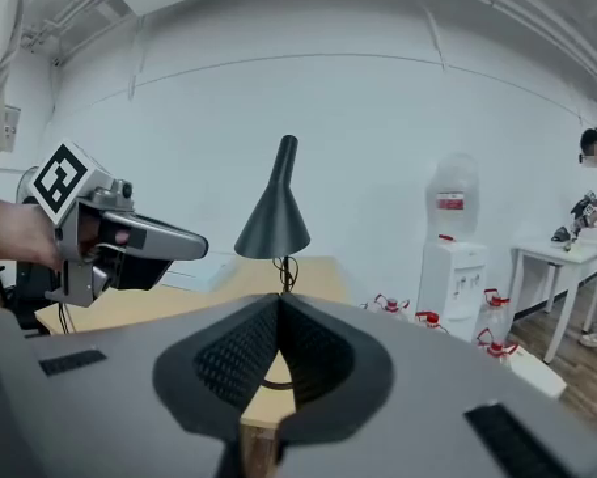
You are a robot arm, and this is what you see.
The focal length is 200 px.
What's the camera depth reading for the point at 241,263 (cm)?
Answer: Approx. 108 centimeters.
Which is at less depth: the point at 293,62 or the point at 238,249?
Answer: The point at 238,249.
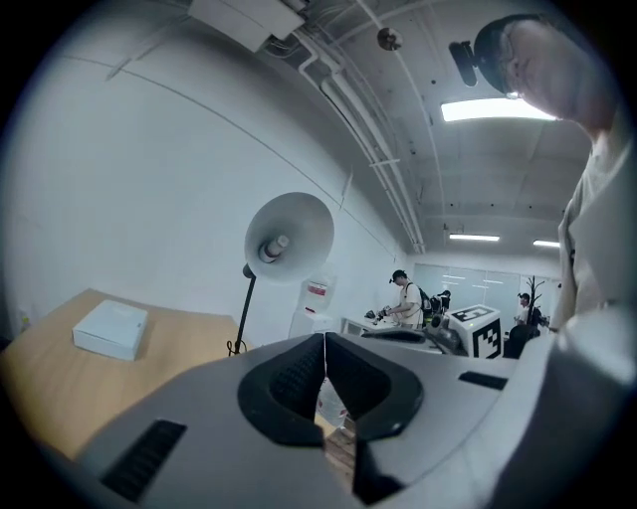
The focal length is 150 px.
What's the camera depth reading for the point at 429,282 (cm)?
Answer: Approx. 398 centimeters.
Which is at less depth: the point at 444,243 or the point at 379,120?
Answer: The point at 379,120.
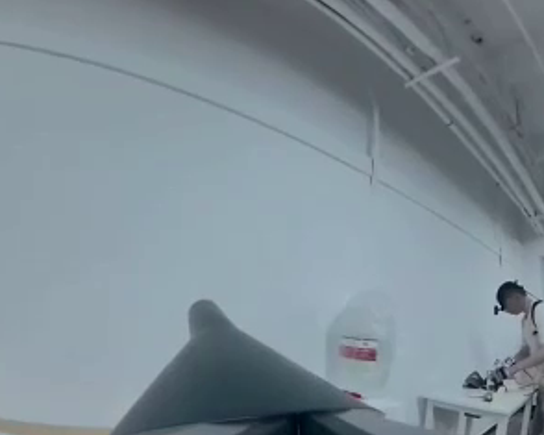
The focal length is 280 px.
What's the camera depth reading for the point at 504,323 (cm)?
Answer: Approx. 256 centimeters.
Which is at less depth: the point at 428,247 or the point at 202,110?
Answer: The point at 202,110.
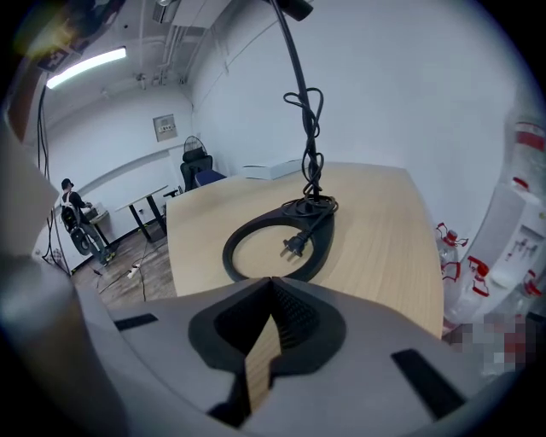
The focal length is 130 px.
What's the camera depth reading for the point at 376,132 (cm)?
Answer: Approx. 56 centimeters.
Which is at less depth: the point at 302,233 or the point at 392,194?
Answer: The point at 302,233.
